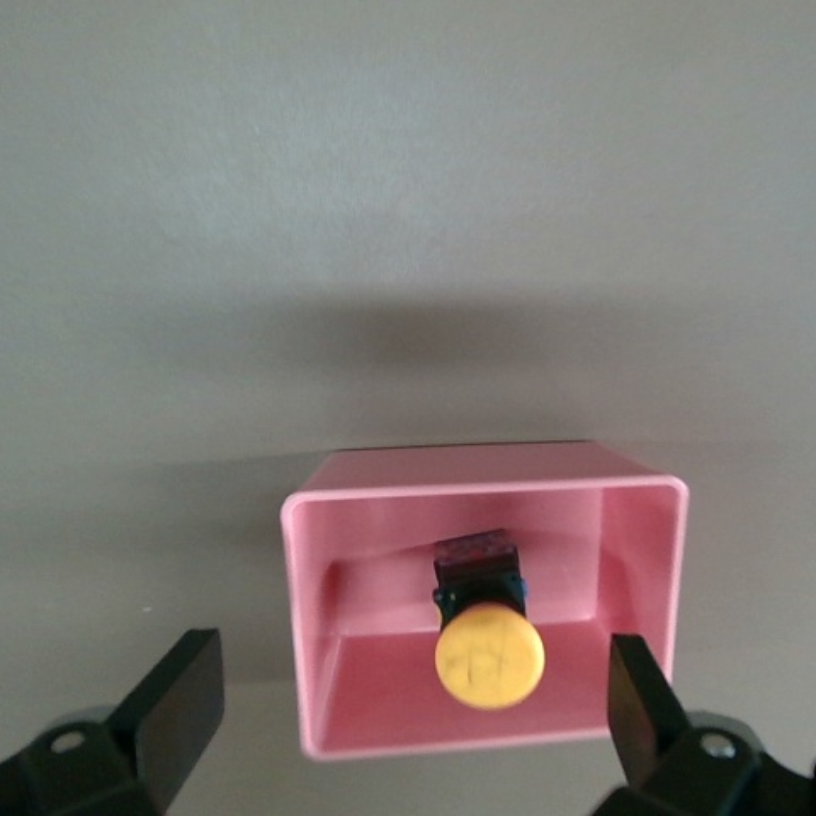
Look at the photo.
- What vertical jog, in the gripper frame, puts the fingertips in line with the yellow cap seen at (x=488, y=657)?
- 1.3 in down
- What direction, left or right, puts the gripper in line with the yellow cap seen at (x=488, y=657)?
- right
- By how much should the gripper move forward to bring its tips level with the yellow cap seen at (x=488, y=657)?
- 2.4 in
